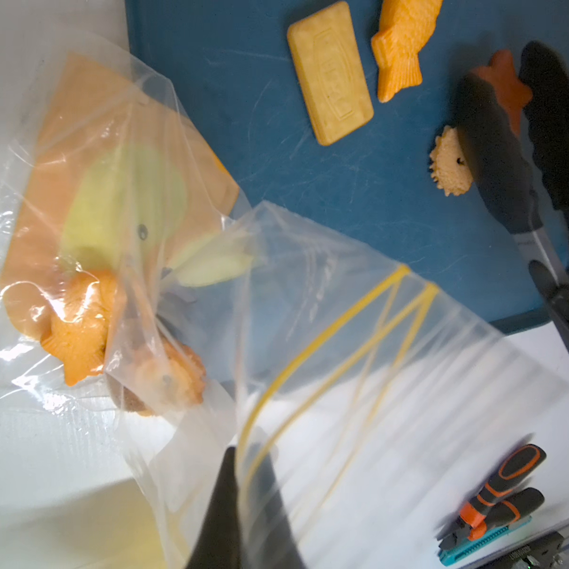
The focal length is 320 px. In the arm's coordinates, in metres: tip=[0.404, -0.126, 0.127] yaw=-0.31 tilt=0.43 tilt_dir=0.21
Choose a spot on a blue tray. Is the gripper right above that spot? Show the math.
Blue tray: at (360, 184)
Spot straight below the gripper: (182, 328)
Offset right in the picture ≈ 0.114 m
Offset up in the picture ≈ 0.077 m
Picture right, in the arm's axes = (cos(yaw), sin(yaw)) = (cos(-0.31), sin(-0.31)) = (0.952, -0.305)
Picture up, in the arm's axes = (-sin(yaw), cos(yaw)) = (0.305, 0.952)
Move = offset right · picture right + offset up · picture up = 0.114 · (0.952, -0.305) + 0.077 · (0.305, 0.952) = (0.132, 0.039) m
New position = tip + move = (0.404, -0.126) + (0.132, 0.039) = (0.536, -0.087) m
Distance to move = √(0.132² + 0.039²) = 0.138 m
Lined up (within 0.02 m)? 0.138 ≥ 0.02, so no
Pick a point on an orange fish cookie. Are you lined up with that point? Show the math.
Orange fish cookie: at (76, 338)
Spot straight below the gripper: (182, 328)
Offset right in the picture ≈ -0.053 m
Offset up in the picture ≈ 0.011 m (as if seen from straight overhead; perspective puts the point's pixel below the landing spot)
Picture right, in the arm's axes = (cos(yaw), sin(yaw)) = (cos(-0.31), sin(-0.31)) = (0.952, -0.305)
Picture up, in the arm's axes = (-sin(yaw), cos(yaw)) = (0.305, 0.952)
Move = offset right · picture right + offset up · picture up = -0.053 · (0.952, -0.305) + 0.011 · (0.305, 0.952) = (-0.047, 0.027) m
New position = tip + move = (0.404, -0.126) + (-0.047, 0.027) = (0.357, -0.099) m
Distance to move = √((-0.047)² + 0.027²) = 0.054 m
Lined up (within 0.02 m)? 0.054 ≥ 0.02, so no
